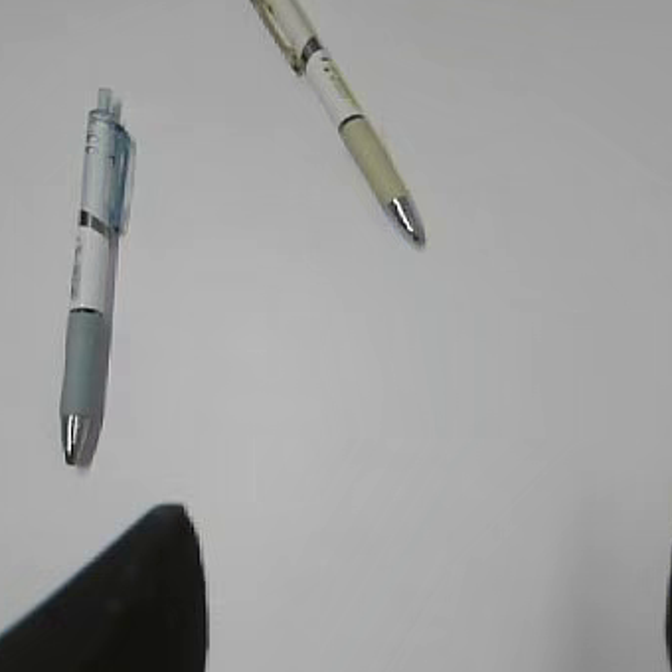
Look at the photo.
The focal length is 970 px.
Nudging the blue pen seen at [87, 279] so it sits nearer the image's vertical centre line means moving it which way, right or left?
A: right B: left
A
If this photo were flipped vertically, which side of the beige pen seen at [333, 97] would the blue pen seen at [87, 279] appear on, right or left?
A: left B: right
A
